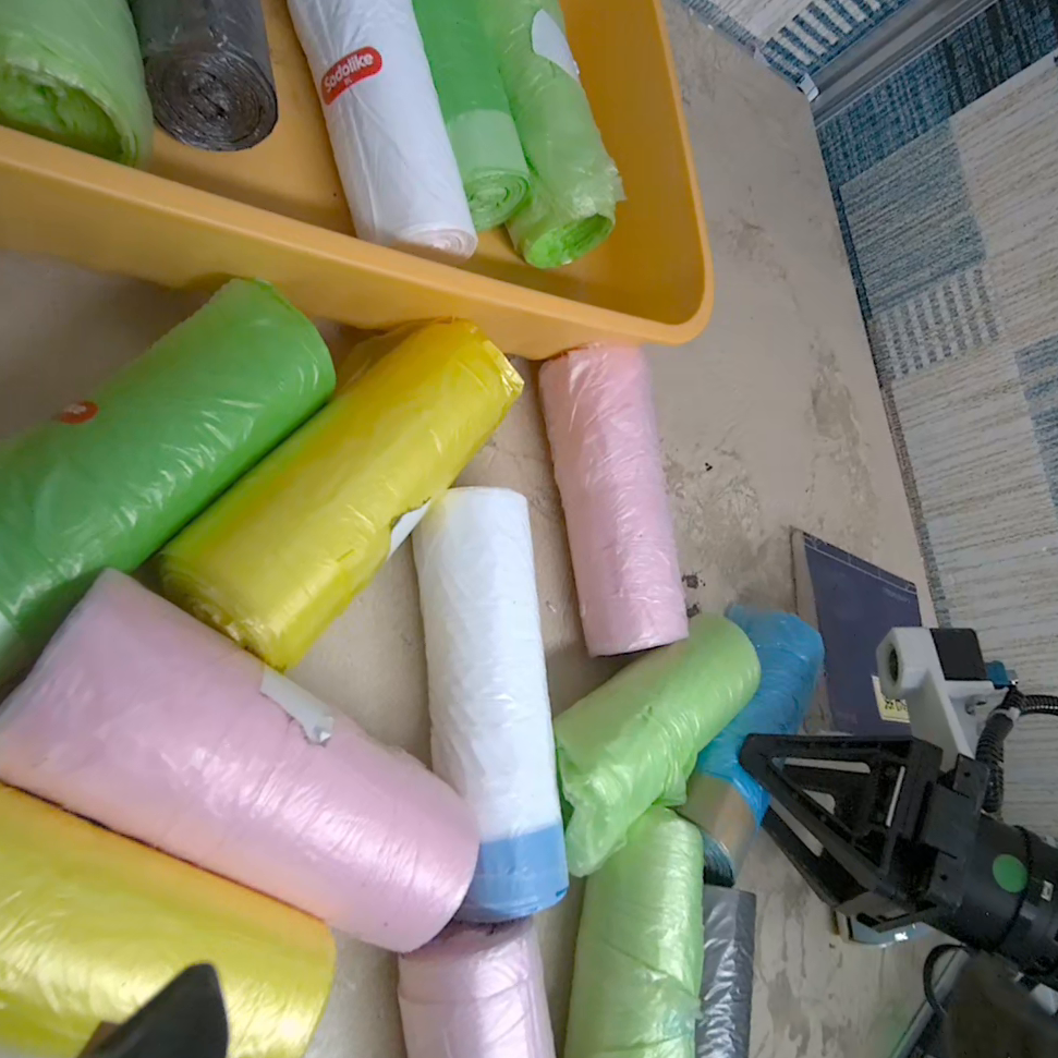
If the camera turned toward the pink roll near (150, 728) and badly overshot, from which edge of the view would the pink roll leave, right or left?
right
Gust hitting the pink roll on its outward-facing side: would it move right or left in the photo?
right
